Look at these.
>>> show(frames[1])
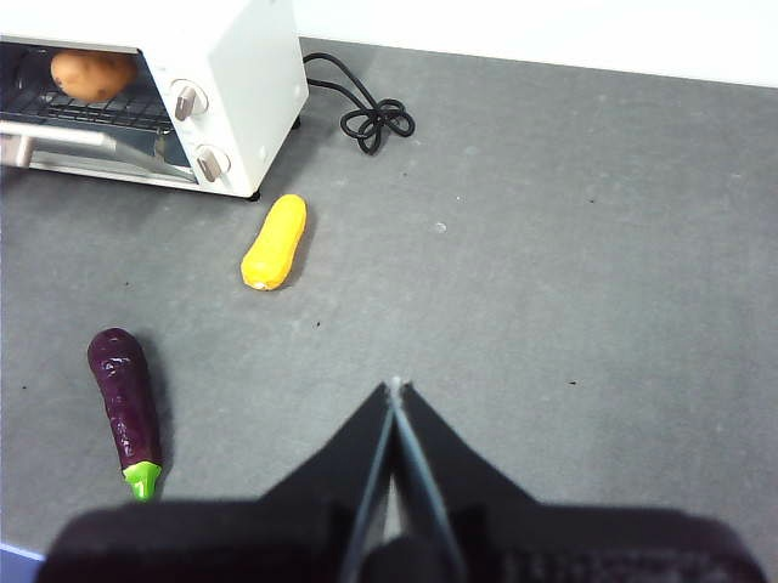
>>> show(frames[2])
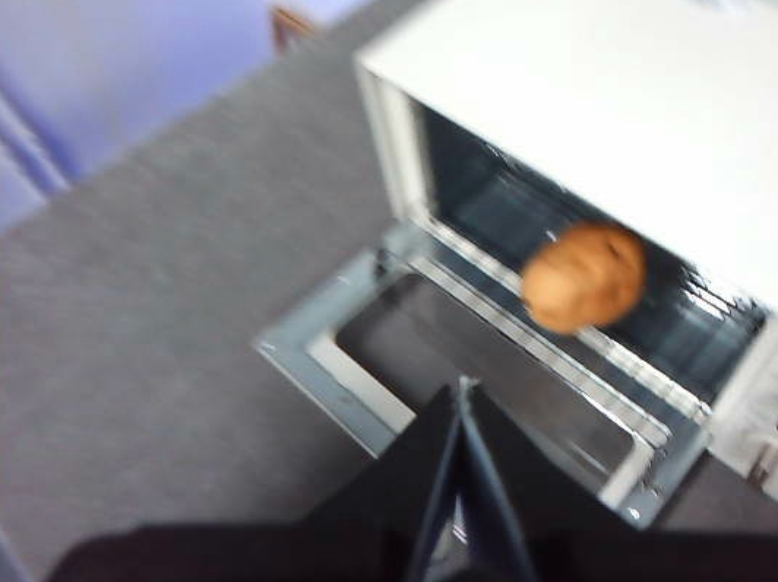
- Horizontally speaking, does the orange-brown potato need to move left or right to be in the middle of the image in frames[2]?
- left
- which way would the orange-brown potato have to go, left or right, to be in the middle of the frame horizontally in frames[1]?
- right
